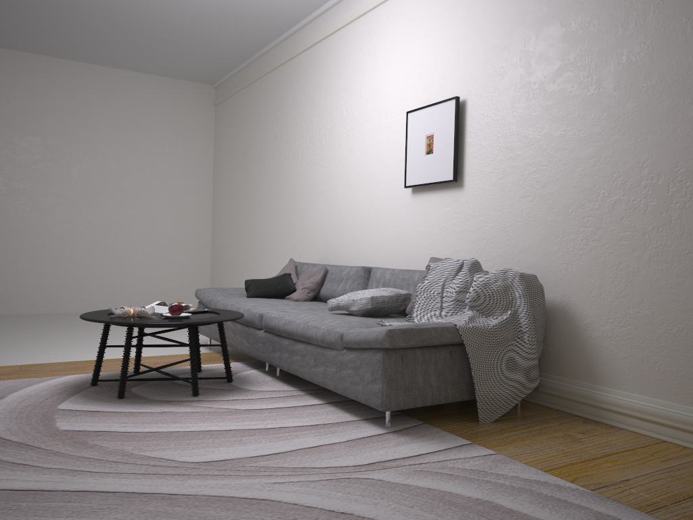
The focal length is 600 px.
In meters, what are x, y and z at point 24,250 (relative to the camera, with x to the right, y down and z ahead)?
(-4.27, -0.12, 7.39)

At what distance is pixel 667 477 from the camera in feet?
7.68

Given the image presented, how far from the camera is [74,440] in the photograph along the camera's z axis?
2.55 metres

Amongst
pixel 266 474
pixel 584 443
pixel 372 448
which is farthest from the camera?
pixel 584 443

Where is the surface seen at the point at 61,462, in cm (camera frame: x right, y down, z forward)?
(-118, 77, 229)

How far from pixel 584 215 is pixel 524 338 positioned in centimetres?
75

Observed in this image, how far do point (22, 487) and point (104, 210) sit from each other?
21.1 ft

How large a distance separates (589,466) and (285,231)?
4.59 meters

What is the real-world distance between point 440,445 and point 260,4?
4714mm

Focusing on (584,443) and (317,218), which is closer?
(584,443)

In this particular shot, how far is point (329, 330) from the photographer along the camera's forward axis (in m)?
3.23

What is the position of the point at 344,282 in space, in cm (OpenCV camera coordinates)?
(-20, 16, 463)

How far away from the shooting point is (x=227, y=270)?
8032mm

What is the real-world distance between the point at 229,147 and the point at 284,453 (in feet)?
20.5

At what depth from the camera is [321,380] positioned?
3.29 metres

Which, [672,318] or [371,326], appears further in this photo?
[371,326]

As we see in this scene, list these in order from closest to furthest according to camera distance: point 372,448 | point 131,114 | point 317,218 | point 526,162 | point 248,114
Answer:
point 372,448, point 526,162, point 317,218, point 248,114, point 131,114

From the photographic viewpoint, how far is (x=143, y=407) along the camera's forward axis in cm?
312

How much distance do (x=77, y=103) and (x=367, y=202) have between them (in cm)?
478

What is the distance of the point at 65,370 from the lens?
13.3ft

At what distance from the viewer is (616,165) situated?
121 inches

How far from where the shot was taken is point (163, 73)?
808 centimetres

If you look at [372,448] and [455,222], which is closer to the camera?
[372,448]
